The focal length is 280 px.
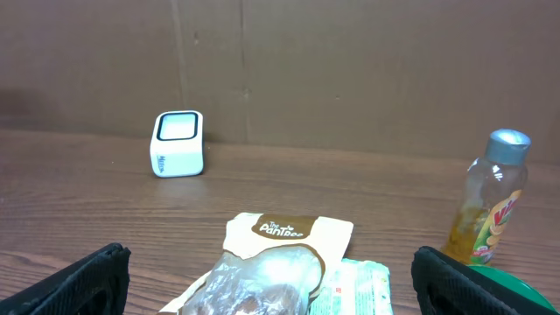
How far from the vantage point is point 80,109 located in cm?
70.1

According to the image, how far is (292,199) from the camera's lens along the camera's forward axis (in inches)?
17.72

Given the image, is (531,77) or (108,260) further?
(531,77)

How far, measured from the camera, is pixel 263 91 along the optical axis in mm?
597

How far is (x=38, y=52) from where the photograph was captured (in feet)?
2.17

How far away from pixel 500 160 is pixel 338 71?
349 millimetres

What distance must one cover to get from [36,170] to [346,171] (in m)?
0.59

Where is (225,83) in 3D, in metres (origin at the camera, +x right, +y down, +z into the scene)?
(-0.111, -0.155, 0.604)

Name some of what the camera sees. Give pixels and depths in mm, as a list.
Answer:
- brown-and-cream snack bag (280, 255): 288 mm
- teal packet (354, 284): 274 mm
- yellow bottle (490, 206): 271 mm
- scanner box (179, 144): 498 mm

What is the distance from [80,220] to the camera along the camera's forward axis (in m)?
0.40

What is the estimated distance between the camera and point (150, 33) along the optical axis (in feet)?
1.93

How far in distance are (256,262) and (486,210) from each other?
229 mm

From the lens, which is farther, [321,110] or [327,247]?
[321,110]

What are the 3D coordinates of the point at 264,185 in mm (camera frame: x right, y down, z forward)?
(-22, 50, 489)

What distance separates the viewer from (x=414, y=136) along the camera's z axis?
0.58 metres

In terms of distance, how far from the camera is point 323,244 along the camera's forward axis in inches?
12.21

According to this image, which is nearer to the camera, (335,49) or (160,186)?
(160,186)

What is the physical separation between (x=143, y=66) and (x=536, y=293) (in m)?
0.70
